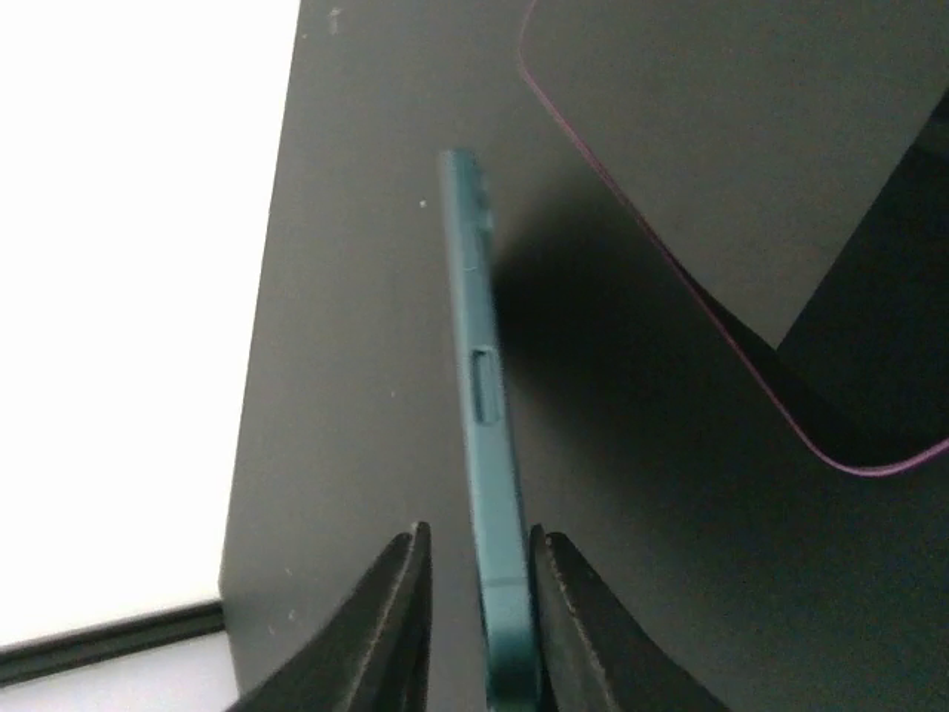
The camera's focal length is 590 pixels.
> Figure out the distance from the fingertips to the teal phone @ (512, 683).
23mm
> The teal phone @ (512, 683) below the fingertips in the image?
yes
